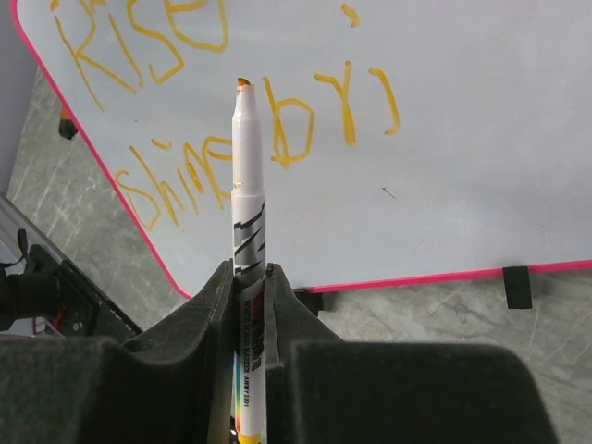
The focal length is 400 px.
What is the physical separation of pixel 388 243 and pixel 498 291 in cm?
8.1

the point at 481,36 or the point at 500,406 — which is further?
the point at 481,36

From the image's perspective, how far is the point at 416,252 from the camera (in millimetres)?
269

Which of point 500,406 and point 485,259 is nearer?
point 500,406

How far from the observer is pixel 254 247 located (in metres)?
0.12

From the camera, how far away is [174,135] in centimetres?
29.6

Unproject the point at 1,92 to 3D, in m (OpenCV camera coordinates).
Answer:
(-0.506, -0.223, 0.647)

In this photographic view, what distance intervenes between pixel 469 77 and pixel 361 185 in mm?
86

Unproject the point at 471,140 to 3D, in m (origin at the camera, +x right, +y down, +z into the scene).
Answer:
(0.094, -0.044, 0.222)

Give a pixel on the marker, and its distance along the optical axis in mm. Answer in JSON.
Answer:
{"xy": [248, 203], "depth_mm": 112}

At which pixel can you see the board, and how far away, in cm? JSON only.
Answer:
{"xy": [498, 139], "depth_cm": 21.7}

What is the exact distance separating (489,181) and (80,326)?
515 mm

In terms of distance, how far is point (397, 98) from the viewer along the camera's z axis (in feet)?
0.73

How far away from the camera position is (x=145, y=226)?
362mm

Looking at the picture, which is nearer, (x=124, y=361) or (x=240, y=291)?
(x=124, y=361)

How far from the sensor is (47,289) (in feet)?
1.74

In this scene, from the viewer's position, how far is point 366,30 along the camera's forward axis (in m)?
0.21

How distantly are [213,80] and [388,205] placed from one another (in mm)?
140

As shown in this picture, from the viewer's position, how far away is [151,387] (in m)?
0.04
